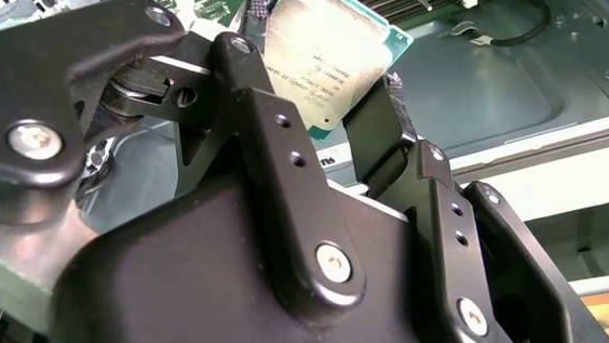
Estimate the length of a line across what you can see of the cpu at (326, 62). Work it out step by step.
Real size: about 4.3 cm
Edges: (267, 23), (368, 90)
Apparent size = sqrt((368 - 267)^2 + (90 - 23)^2) = 121 px
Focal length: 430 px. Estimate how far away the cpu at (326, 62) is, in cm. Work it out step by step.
Depth = focal length * real size / apparent size = 430 * 4.3 / 121 = 15.3 cm
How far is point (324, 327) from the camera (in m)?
0.068
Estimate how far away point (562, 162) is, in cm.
21.1
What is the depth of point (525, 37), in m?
0.268
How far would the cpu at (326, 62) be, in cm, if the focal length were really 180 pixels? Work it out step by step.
Depth = focal length * real size / apparent size = 180 * 4.3 / 121 = 6.4 cm
